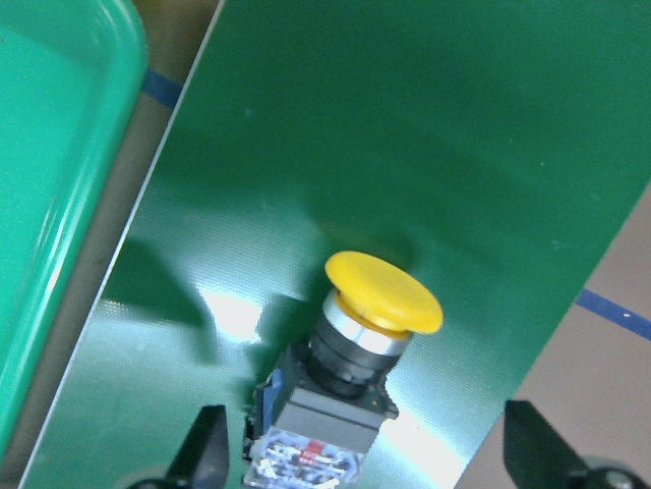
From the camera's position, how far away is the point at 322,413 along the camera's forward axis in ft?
0.435

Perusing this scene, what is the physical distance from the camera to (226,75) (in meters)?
0.133

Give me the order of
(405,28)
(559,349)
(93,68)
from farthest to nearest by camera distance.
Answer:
1. (559,349)
2. (93,68)
3. (405,28)

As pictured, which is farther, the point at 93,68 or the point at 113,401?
the point at 93,68

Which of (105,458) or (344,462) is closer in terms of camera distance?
(344,462)

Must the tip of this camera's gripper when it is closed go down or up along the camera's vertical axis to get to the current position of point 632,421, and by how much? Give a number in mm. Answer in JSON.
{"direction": "down", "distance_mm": 51}

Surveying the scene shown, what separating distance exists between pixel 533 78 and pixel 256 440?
0.138 meters

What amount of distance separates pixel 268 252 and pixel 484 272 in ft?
0.244

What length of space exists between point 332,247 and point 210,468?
0.072m

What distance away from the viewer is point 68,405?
0.155 m

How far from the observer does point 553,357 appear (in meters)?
0.263

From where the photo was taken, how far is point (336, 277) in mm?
136

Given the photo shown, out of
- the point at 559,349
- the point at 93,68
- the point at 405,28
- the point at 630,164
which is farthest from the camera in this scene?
the point at 559,349

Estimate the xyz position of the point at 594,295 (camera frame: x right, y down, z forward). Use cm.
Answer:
(14.4, 2.8, 25.5)

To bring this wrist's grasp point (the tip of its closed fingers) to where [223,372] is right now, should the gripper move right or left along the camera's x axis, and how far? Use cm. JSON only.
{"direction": "left", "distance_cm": 4.7}

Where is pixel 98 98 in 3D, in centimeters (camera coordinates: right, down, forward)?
(-8.4, -5.4, 17.4)

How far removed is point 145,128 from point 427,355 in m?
0.144

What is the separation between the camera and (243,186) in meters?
0.143

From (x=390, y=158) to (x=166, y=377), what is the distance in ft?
0.337

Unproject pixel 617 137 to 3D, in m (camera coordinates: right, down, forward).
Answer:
(0.095, -0.035, 0.155)

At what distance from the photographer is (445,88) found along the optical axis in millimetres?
143

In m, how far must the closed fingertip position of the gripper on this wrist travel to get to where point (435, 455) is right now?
0.043

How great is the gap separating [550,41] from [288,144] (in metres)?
0.086

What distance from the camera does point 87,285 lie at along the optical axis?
210mm

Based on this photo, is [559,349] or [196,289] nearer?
[196,289]

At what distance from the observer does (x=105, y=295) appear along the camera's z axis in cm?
14.6

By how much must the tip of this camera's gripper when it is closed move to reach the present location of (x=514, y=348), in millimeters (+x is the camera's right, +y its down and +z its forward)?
(56, -20, 12)
